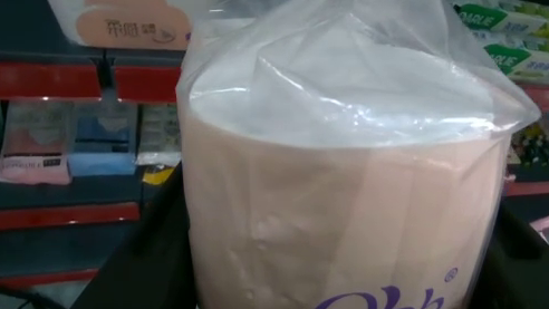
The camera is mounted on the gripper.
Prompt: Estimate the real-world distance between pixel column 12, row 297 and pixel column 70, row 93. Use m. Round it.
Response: 0.87 m

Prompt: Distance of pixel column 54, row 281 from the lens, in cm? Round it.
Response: 99 cm

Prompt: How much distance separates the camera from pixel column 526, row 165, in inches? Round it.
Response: 38 in

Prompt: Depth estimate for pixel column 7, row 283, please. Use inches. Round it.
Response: 38 in

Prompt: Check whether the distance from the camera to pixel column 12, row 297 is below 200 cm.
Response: Yes

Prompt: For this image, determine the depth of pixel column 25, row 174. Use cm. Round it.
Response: 69 cm

